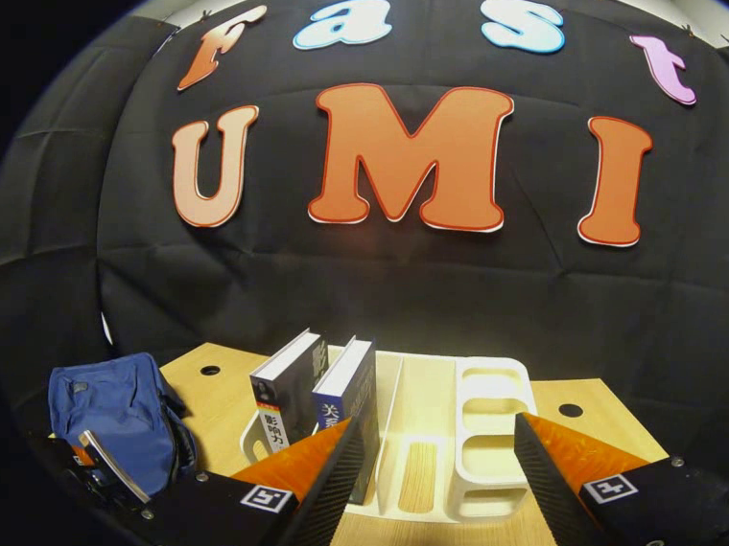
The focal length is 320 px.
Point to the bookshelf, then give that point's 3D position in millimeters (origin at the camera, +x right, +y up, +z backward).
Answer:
(435, 430), at (108, -304, -446)

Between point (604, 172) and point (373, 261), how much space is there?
47.3cm

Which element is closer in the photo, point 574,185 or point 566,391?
point 574,185

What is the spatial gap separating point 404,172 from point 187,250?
0.565 meters

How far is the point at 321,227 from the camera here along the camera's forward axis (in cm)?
56.2

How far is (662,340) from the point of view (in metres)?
0.439

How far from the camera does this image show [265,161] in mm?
549

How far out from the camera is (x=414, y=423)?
452 mm

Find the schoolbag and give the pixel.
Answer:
(113, 420)

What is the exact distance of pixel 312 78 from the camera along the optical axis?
0.485 meters

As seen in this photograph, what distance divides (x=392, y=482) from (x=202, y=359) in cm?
63.1

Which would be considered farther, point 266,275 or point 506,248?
point 266,275

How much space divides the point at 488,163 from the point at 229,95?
593mm

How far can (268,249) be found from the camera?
0.613 m

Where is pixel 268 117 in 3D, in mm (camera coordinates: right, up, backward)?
(-211, 350, -521)

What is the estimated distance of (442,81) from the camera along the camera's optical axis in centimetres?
43.0

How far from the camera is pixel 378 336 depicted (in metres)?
0.617

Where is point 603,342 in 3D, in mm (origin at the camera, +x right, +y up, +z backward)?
(503, -169, -489)
